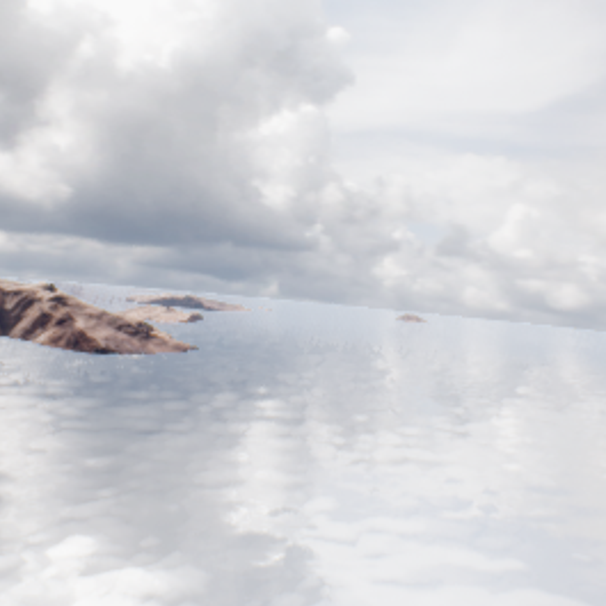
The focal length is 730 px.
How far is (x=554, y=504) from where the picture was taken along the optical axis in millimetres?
65698

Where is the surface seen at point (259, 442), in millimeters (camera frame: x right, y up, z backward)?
(-4520, -13057, -77360)

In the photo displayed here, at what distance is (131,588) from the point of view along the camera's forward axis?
41.5 metres

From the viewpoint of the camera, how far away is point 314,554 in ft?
160

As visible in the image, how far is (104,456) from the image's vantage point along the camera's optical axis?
6642 centimetres

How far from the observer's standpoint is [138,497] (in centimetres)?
5634

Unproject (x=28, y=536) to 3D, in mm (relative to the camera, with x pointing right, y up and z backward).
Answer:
(-16500, -13319, -46983)

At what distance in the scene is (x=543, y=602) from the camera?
149ft

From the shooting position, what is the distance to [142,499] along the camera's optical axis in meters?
55.9

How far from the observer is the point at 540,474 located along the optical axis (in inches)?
2972

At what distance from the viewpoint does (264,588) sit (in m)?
43.2

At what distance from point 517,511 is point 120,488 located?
30.9 metres

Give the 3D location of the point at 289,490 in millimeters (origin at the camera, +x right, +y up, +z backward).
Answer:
(-1234, -13999, -61871)

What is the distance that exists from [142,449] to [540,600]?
37.4 metres

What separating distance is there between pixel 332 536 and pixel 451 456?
3020 cm

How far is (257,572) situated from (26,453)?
28.6m

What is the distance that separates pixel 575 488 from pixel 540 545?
734 inches

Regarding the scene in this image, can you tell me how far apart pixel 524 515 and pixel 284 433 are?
28.8m
